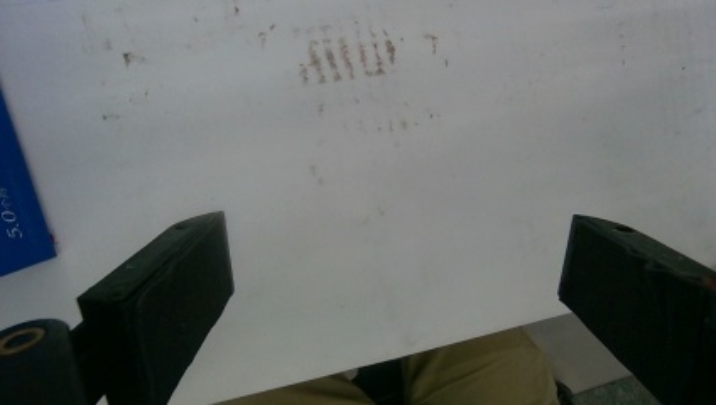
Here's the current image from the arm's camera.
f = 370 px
1. Estimate the camera's range to point (117, 49). Measure in mm. No need to be exact.
around 242 millimeters
2. From where this photo was taken, how far away is point (178, 122) (mm)? No need to be exact.
around 253 millimeters
3. What's the distance from my viewpoint to point (510, 17) (mm)? No need to be exact.
around 283 millimeters
4. Determine whether point (238, 58) is located at a distance greater than 380 millimeters from the camera.
no
5. Looking at this photo, what's the depth of point (299, 27) (mm)? No need to be exact.
around 259 millimeters
